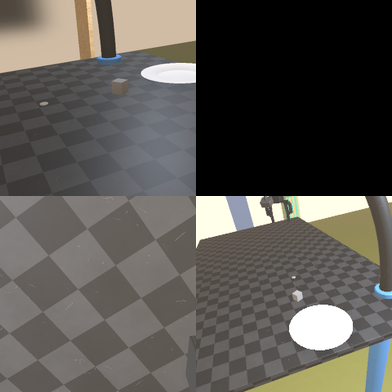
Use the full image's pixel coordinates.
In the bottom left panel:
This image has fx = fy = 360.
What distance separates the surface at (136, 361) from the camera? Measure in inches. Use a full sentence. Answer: The camera is separated from the surface at (136, 361) by 18.4in.
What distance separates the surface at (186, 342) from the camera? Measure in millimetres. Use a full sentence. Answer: From the lens, the surface at (186, 342) is about 452mm away.
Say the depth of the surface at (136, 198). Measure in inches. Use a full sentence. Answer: Along the camera's viewing axis, the surface at (136, 198) is 14.2in out.
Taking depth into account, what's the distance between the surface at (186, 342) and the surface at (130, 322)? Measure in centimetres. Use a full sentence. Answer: distance from the surface at (186, 342) to the surface at (130, 322) is roughly 7.9cm
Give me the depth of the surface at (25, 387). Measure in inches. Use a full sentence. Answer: From the lens, the surface at (25, 387) is about 19.3in away.
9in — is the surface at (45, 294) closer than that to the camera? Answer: nope
